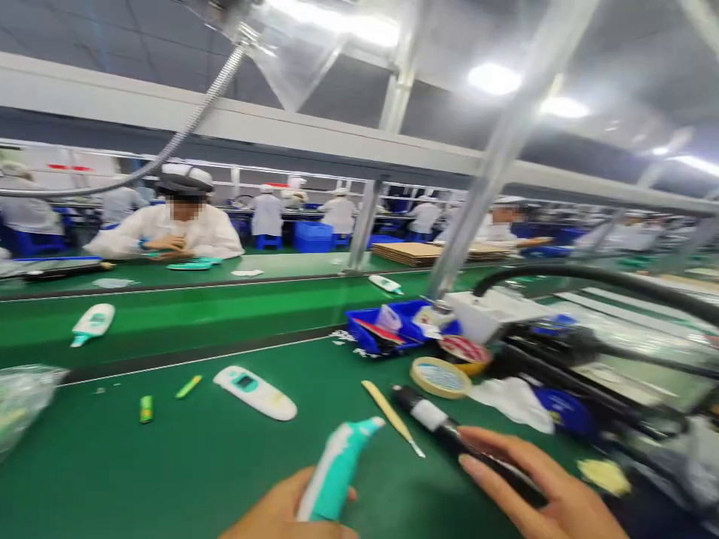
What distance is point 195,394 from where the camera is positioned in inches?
10.94

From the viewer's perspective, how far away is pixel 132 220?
69.7 cm

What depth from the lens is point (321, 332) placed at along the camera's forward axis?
1.634 feet

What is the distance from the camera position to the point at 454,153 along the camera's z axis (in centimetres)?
47.5

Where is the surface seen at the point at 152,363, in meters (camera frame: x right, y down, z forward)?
(-0.336, 0.209, 0.311)

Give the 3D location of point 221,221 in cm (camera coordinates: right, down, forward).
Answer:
(-60.1, -28.3, 89.7)

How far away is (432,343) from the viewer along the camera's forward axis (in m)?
0.54

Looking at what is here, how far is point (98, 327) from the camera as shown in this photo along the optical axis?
336 millimetres

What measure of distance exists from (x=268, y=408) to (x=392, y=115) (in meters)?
0.92

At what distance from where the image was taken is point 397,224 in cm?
534.0

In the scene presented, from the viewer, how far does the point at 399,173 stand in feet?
2.41

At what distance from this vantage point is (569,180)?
25.77 inches

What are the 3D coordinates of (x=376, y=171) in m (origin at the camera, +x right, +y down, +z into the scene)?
(0.041, -0.372, 0.688)
